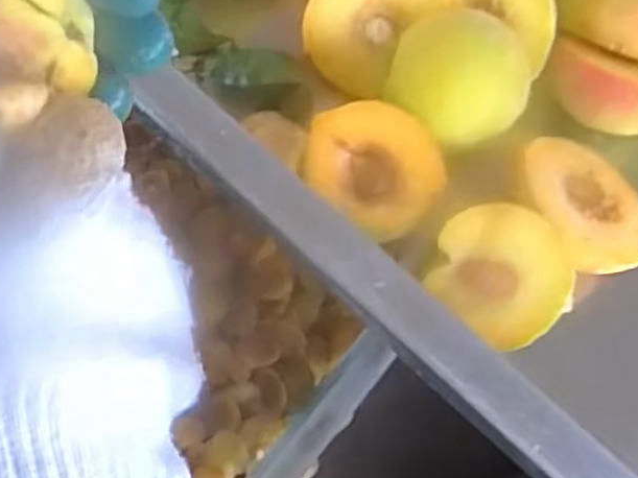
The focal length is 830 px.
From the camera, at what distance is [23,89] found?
0.23 meters

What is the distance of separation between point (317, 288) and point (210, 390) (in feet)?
0.39

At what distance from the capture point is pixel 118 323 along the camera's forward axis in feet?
0.70

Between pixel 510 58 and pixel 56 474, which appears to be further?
pixel 510 58

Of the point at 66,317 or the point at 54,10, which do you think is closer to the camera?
the point at 66,317

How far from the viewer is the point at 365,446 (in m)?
0.78

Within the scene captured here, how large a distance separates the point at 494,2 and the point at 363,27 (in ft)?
0.18

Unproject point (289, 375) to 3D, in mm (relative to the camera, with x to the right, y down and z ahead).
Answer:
(-23, 99, 602)

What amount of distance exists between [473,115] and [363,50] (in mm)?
61

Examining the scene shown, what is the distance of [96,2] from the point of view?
0.24 meters

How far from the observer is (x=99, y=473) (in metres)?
0.20

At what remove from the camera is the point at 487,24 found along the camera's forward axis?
374 millimetres

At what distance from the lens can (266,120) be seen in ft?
1.25

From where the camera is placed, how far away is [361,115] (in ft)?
1.19

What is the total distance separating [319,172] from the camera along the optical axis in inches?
14.36

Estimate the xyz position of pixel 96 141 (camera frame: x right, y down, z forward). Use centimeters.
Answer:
(-6.3, -2.7, 22.8)

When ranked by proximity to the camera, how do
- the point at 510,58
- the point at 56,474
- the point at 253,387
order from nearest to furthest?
1. the point at 56,474
2. the point at 510,58
3. the point at 253,387

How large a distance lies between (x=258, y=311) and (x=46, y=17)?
1.310ft

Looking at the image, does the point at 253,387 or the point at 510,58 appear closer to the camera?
the point at 510,58

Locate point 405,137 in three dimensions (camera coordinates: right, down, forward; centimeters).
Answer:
(3.4, -4.2, 36.3)

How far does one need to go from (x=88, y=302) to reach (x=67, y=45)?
81 mm

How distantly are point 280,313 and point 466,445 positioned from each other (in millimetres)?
261

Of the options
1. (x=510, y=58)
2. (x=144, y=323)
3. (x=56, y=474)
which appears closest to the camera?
(x=56, y=474)
